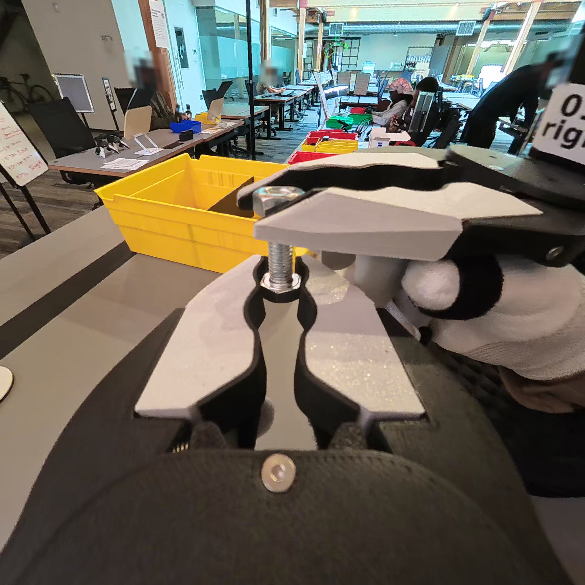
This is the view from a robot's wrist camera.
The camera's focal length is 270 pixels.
1. Compare the depth of the surface at (x=259, y=285) and the surface at (x=348, y=201). Which is farther?
The surface at (x=259, y=285), by depth.
2. How much distance separates the camera from the surface at (x=13, y=126) (centimetres)?
Its depth is about 114.8 cm.
3. Please compare the surface at (x=559, y=423) and the surface at (x=383, y=435) and say which is nearer to the camera.
The surface at (x=383, y=435) is the nearer one.
4. Relative to the camera, is the surface at (x=105, y=397) farther off than the surface at (x=541, y=249)?
No
5. Estimate how far the surface at (x=541, y=249) lies from the surface at (x=259, y=285) in the physical scene. In centimetres, please.
About 9.7 cm, straight-line.
6. Please give distance of the surface at (x=105, y=397) from the surface at (x=383, y=435). In centimetres, please.
Close to 6.4 cm.
